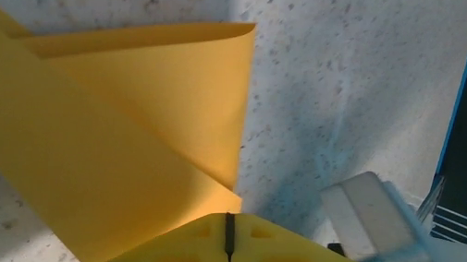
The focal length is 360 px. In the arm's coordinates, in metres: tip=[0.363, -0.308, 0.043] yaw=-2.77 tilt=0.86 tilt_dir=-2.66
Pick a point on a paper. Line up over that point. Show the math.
Paper: pixel (113, 132)
Where the gripper would land: (177, 200)
Gap right in the image ~ -0.017 m
Gap up in the image ~ 0.029 m
Image right, in the arm's axes = (cos(yaw), sin(yaw)) = (cos(-2.77), sin(-2.77)) = (-0.932, -0.363)
Image up, in the arm's axes = (-sin(yaw), cos(yaw)) = (0.363, -0.932)
Move = gap right * image right + gap up * image up = -0.017 * (-0.932, -0.363) + 0.029 * (0.363, -0.932) = (0.026, -0.021) m
New position = tip + move = (0.363, -0.308) + (0.026, -0.021) = (0.389, -0.329) m
Distance to move = sqrt(0.026**2 + (-0.021)**2) = 0.033 m
Lined up already (within 0.02 m)? 0.033 >= 0.02, so no
